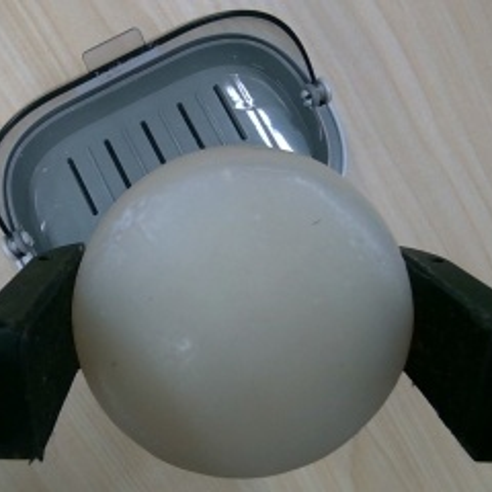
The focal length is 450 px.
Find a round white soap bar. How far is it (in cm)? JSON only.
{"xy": [242, 312], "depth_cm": 7.7}
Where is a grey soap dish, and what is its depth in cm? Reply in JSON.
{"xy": [210, 87], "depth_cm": 17.4}
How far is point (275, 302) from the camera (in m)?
0.076
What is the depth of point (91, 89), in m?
0.161
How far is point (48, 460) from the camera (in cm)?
21.8
